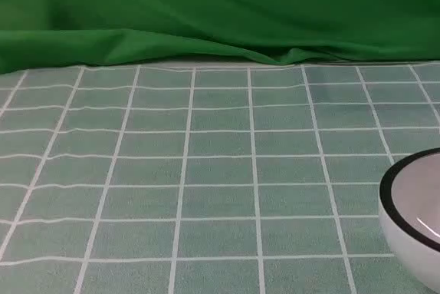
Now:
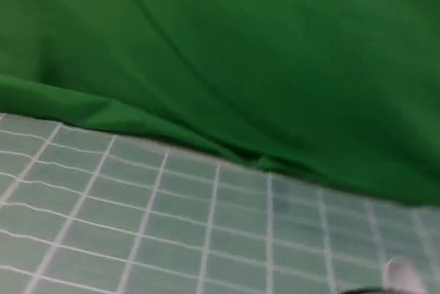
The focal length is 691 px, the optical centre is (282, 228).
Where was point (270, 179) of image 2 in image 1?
[303, 70]
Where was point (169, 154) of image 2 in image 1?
[196, 71]
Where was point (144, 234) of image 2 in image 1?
[189, 155]
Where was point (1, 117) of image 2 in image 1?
[25, 74]
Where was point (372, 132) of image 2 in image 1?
out of view
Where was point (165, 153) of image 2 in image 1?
[193, 70]
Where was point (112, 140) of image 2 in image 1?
[137, 71]
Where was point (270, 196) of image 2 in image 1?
[308, 87]
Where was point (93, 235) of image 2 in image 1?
[142, 168]
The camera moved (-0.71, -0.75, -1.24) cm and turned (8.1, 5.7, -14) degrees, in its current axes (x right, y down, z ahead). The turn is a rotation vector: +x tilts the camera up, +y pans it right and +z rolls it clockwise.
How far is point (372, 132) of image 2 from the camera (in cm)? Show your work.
Same point in image 1: out of view, so can't triangulate
Depth by eye ≈ 65.2 cm
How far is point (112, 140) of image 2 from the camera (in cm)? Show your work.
Same point in image 1: (137, 71)
Lens distortion: small
Corrected for the turn = (137, 71) rotated by (-8.1, -5.7, 14) degrees = (100, 129)
Shift in x = 100 − 112 = -12 px
Pixels from centre = 100 − 282 = -182 px
Depth = (focal length × move right − pixels from centre × move ahead) ÷ shift = (691 × (-0.71) − (-182) × (-1.24)) ÷ (-12) = (-490.61 − 225.68) ÷ (-12) = -716.29 ÷ (-12) = 59.7 cm
